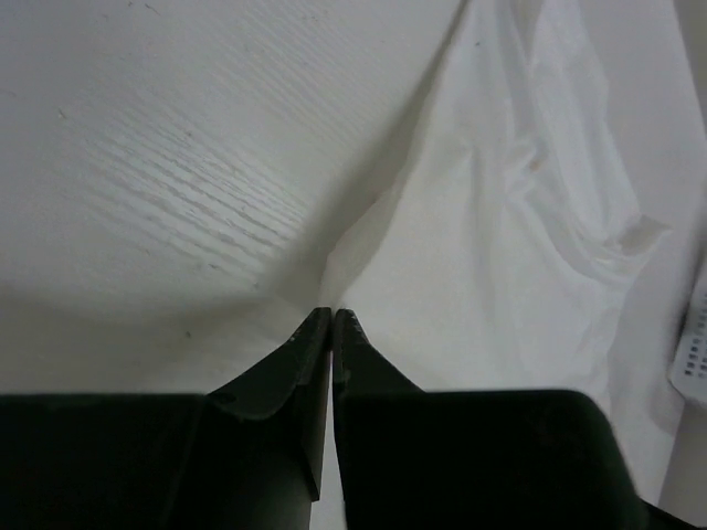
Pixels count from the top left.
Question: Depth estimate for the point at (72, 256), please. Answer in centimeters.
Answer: Approximately 11.7 centimeters.

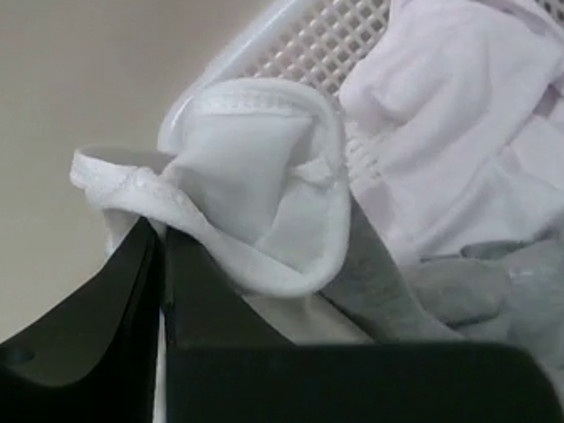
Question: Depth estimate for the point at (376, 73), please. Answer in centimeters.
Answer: Approximately 44.4 centimeters.

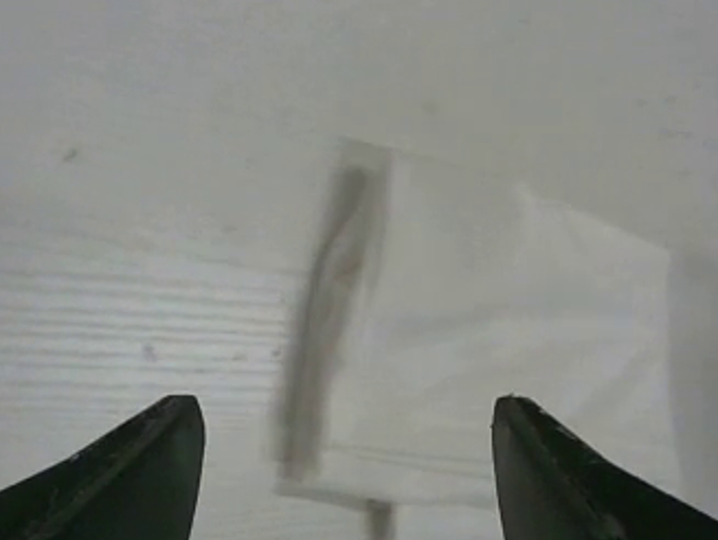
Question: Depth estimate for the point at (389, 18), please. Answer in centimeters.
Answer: Approximately 35.1 centimeters.

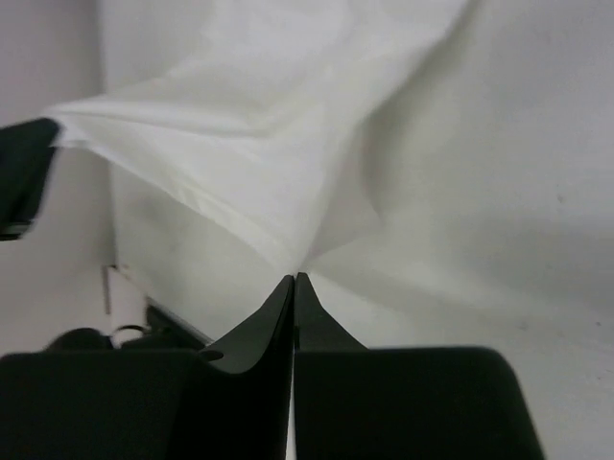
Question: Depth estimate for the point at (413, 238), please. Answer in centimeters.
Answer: Approximately 21.7 centimeters.

